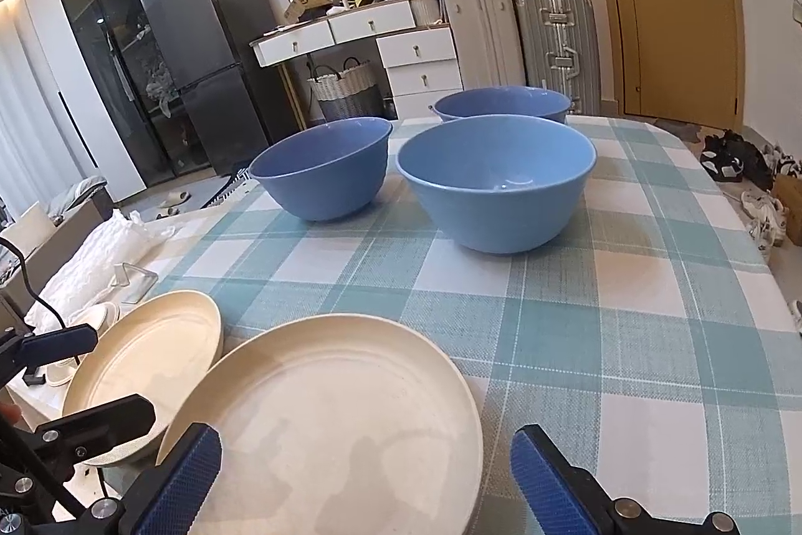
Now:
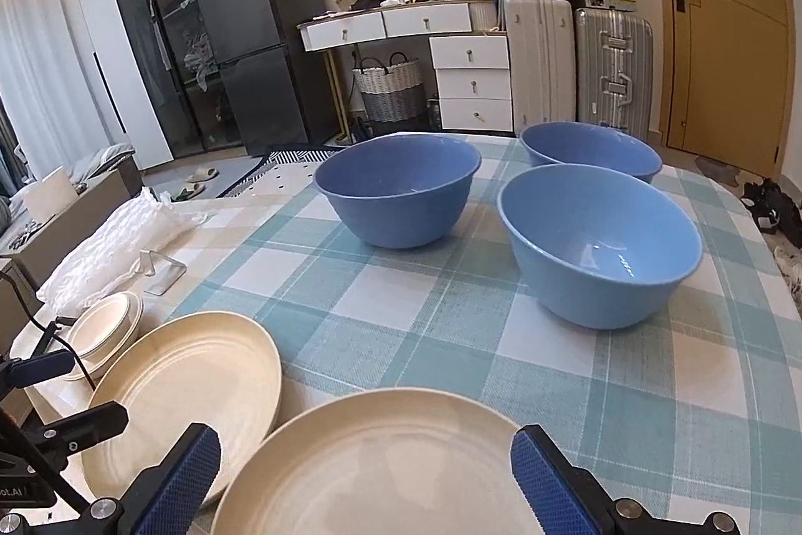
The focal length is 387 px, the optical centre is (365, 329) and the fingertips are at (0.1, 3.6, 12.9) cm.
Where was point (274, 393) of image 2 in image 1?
[215, 348]
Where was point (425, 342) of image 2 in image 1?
[349, 289]
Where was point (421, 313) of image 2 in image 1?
[347, 267]
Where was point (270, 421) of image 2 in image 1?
[208, 367]
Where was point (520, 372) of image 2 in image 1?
[435, 301]
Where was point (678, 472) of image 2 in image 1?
[608, 372]
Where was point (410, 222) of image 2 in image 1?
[336, 193]
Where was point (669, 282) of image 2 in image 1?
[558, 185]
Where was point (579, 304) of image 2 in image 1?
[487, 232]
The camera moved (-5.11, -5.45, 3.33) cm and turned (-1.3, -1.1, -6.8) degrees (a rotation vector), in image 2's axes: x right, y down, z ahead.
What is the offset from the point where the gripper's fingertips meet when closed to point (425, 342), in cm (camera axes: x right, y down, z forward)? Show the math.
In image 1: (349, 289)
Lens distortion: small
With the camera's turn undone = (349, 289) rotated by (1.3, 1.1, 6.8) degrees = (362, 279)
Parallax in x = 362 − 425 = -63 px
Pixels from centre = 362 − 365 = -3 px
Depth = (focal length × move right − pixels from centre × move ahead) ÷ parallax = (387 × (-5.11) − (-3) × 3.33) ÷ (-63) = (-1977.57 − (-9.99)) ÷ (-63) = -1967.58 ÷ (-63) = 31.2 cm
Right of the camera = (x − centre x) × depth ÷ focal length = (425 − 365) × 31.2 ÷ 387 = 4.8 cm
Down from the camera = (y − centre y) × depth ÷ focal length = (342 − 329) × 31.2 ÷ 387 = 1.0 cm
Offset = (right, down, depth) − fingertips = (4.8, 1.0, 31.2) − (0.1, 3.6, 12.9) = (4.7, -2.6, 18.3) cm
Is that point where the fingertips would close? no
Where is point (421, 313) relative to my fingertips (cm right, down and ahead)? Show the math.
In image 1: (347, 267)
Lens distortion: small
With the camera's turn undone = (347, 267) rotated by (1.3, 1.1, 6.8) degrees = (362, 257)
Parallax in x = 362 − 421 = -59 px
Pixels from centre = 362 − 365 = -3 px
Depth = (focal length × move right − pixels from centre × move ahead) ÷ parallax = (387 × (-5.11) − (-3) × 3.33) ÷ (-59) = (-1977.57 − (-9.99)) ÷ (-59) = -1967.58 ÷ (-59) = 33.3 cm
Right of the camera = (x − centre x) × depth ÷ focal length = (421 − 365) × 33.3 ÷ 387 = 4.8 cm
Down from the camera = (y − centre y) × depth ÷ focal length = (313 − 329) × 33.3 ÷ 387 = -1.4 cm
Offset = (right, down, depth) − fingertips = (4.8, -1.4, 33.3) − (0.1, 3.6, 12.9) = (4.7, -5.0, 20.4) cm
Is that point where the fingertips would close? no
